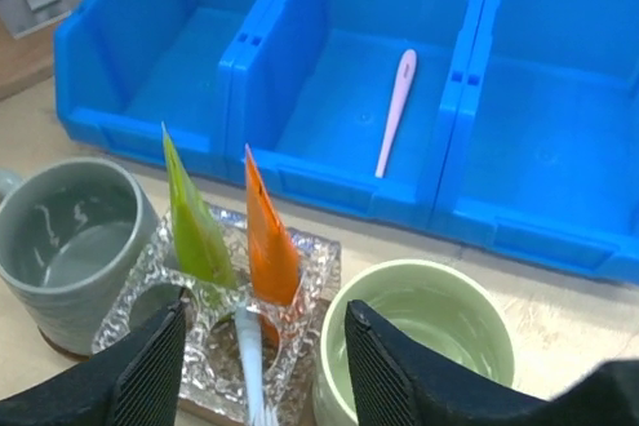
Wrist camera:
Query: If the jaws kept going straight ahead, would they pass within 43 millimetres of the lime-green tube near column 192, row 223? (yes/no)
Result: No.
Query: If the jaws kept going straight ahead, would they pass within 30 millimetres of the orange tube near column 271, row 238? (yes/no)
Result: No.
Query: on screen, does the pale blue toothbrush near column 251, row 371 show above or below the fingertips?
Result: Below.
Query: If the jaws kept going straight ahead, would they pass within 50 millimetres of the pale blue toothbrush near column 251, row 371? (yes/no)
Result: No.
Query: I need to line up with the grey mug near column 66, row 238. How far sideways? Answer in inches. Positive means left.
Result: +5.5
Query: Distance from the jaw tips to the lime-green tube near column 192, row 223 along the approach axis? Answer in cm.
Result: 10.1
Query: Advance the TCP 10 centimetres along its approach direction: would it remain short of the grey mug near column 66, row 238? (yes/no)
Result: Yes.
